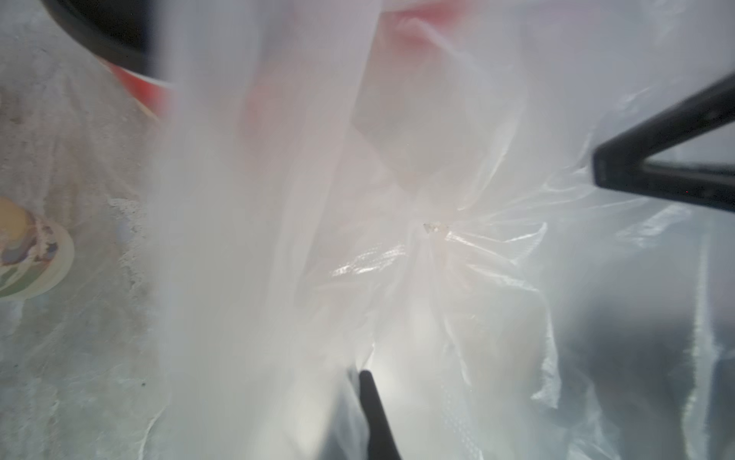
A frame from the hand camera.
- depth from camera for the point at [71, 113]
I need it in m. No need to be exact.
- Around 0.22 m
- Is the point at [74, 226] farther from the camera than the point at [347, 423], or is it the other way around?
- The point at [74, 226]
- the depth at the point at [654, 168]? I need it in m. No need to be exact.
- Around 0.09 m
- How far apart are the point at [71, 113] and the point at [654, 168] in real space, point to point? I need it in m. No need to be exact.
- Around 0.38 m
